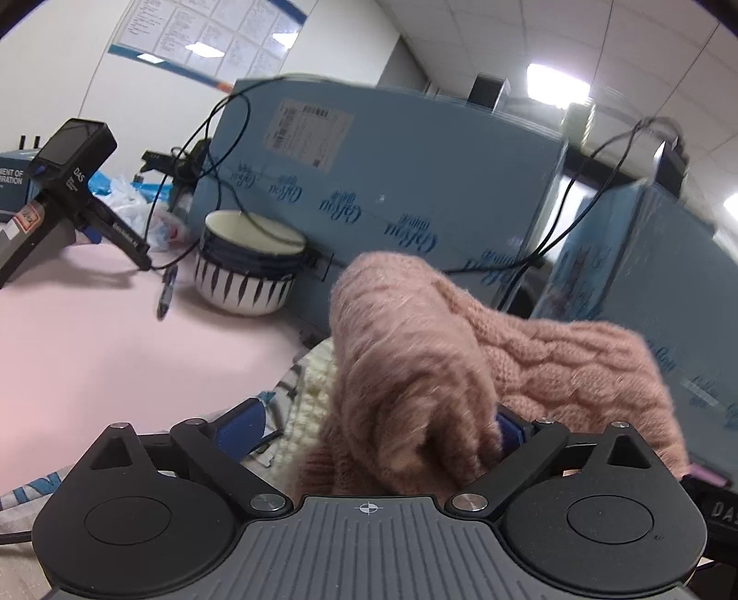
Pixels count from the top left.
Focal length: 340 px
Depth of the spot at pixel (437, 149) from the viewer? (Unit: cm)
I'd estimate 29 centimetres.
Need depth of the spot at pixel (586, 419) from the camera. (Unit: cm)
Maybe 12 centimetres.
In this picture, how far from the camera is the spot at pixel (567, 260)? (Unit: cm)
That's 32 centimetres.
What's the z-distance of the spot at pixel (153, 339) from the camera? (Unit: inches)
Depth: 9 inches.
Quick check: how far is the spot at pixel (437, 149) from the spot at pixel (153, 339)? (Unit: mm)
It's about 291 millimetres.
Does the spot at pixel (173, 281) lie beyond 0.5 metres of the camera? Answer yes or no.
No
